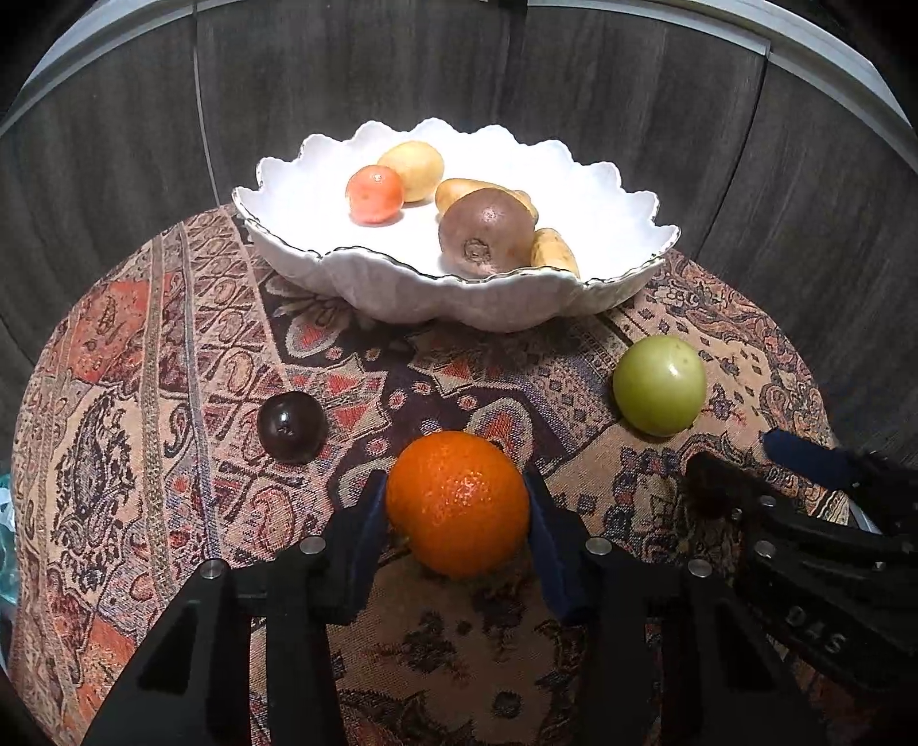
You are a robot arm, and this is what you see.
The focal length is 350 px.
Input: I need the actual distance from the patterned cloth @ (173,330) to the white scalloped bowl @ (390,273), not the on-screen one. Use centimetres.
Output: 16.7
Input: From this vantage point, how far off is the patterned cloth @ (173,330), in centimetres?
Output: 17.0
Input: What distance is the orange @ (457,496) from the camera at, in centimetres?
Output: 9.1
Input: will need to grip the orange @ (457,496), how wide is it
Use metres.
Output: 0.037
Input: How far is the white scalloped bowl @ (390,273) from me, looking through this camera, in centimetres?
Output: 11.4
